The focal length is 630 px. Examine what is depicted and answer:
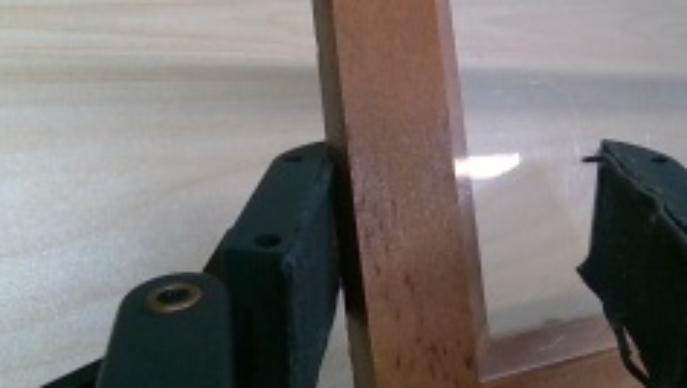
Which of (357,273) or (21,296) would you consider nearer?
(357,273)

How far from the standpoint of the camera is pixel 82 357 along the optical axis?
0.134m

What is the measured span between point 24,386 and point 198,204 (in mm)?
52

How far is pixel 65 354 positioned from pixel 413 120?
8.9 centimetres

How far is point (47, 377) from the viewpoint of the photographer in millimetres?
130

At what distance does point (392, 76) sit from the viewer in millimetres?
89

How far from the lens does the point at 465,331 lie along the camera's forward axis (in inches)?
3.43

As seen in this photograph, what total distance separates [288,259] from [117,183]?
99 mm

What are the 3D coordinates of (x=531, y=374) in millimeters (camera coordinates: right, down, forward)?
(27, 26, 90)

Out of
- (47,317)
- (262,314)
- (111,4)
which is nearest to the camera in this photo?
(262,314)

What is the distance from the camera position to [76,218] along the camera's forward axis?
148 millimetres

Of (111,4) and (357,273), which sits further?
(111,4)

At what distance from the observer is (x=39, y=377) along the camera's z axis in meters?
0.129

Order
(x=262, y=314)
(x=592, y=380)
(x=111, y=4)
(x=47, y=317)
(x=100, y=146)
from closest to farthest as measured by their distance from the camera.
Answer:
(x=262, y=314) → (x=592, y=380) → (x=47, y=317) → (x=100, y=146) → (x=111, y=4)

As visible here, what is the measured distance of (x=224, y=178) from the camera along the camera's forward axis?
164 mm

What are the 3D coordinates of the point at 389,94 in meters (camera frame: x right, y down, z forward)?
(0.007, -0.014, 0.088)

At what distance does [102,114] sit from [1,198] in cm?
3.1

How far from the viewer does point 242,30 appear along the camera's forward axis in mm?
192

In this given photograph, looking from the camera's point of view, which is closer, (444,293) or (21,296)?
(444,293)

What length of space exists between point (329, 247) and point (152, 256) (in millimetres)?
76

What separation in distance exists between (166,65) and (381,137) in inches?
4.25

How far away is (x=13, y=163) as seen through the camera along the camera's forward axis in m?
0.150

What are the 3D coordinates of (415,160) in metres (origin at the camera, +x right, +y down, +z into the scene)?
(0.010, -0.005, 0.088)
